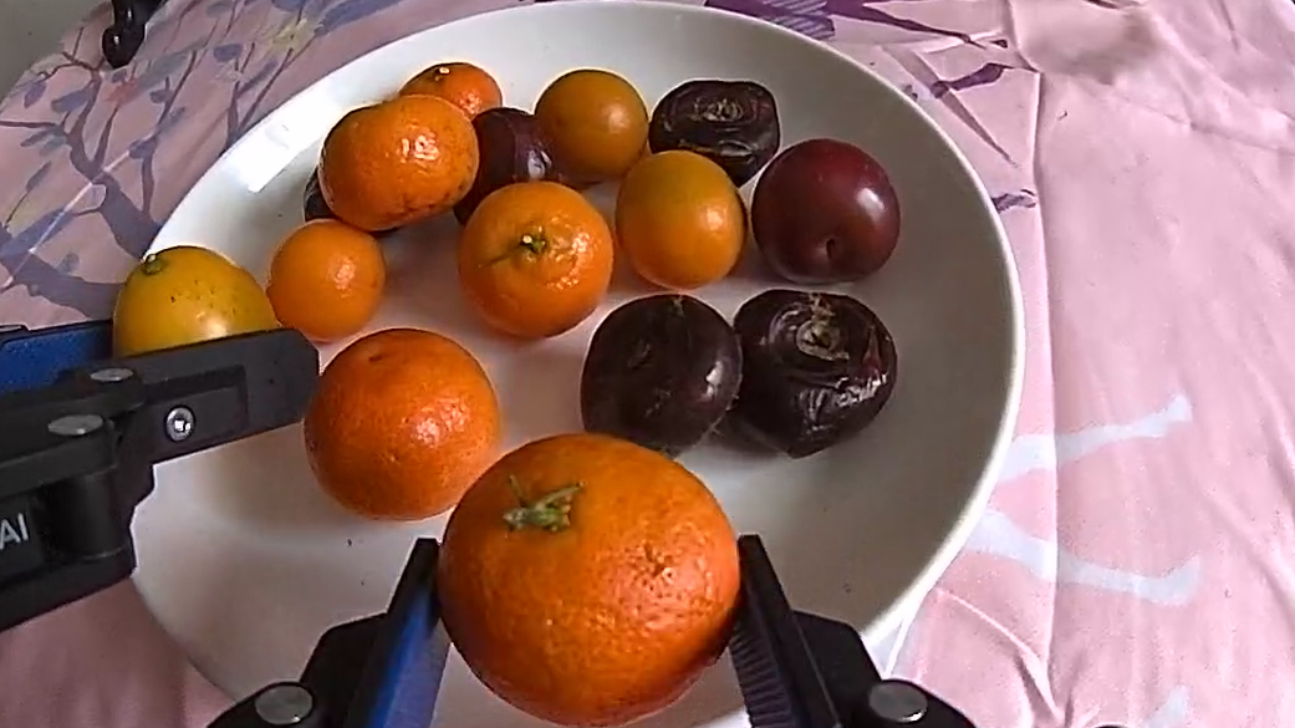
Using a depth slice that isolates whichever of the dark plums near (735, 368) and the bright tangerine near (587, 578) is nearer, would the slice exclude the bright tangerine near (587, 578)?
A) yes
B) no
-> B)
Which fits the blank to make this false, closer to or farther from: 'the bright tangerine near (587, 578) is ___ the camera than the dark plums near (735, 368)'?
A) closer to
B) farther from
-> B)
